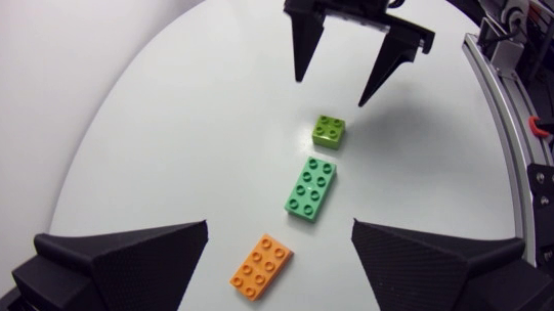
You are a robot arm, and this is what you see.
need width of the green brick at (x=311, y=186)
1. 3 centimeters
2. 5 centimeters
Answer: 1. 3 centimeters
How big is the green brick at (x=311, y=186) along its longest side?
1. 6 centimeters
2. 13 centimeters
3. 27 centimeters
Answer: 1. 6 centimeters
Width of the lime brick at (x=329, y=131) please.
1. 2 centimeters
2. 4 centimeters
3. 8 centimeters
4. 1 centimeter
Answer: 2. 4 centimeters
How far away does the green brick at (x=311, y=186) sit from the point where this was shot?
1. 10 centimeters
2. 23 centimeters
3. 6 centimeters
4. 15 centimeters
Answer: 2. 23 centimeters
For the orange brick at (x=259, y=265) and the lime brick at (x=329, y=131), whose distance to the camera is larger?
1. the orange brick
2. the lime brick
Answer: 2. the lime brick
